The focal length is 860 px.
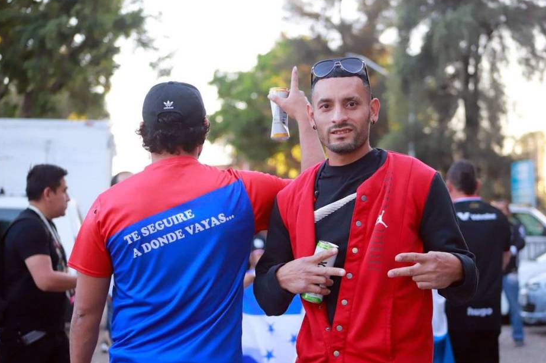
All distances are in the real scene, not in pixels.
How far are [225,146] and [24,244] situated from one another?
173 feet

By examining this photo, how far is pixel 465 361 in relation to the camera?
7.02 m

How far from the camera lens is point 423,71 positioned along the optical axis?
3433cm

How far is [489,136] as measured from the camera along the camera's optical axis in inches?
1331

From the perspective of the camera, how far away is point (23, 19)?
21.2 meters

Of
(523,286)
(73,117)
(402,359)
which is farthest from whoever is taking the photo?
(73,117)

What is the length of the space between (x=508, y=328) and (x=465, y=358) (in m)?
8.60

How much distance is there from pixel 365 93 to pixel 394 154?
259 millimetres

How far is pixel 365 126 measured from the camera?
3.29 meters

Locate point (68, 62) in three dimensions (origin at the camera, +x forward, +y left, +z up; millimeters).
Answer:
(22022, 5191, 3032)

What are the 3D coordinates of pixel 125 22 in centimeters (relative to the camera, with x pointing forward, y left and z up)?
(2261, 386, 415)

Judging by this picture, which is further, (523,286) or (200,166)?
(523,286)

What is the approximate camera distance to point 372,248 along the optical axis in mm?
3067

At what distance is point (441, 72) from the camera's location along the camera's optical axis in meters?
33.1

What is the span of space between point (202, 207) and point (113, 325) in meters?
0.60

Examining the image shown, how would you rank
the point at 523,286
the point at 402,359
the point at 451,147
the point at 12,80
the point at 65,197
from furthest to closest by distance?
the point at 451,147, the point at 12,80, the point at 523,286, the point at 65,197, the point at 402,359

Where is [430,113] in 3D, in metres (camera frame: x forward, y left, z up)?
(35.11, -6.41, 2.75)

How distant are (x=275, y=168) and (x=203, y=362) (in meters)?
54.0

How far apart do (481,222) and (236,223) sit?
13.5 ft

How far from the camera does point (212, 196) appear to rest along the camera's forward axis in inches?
135

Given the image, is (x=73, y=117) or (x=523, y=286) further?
(x=73, y=117)

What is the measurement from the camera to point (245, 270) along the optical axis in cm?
362

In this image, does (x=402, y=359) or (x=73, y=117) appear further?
(x=73, y=117)
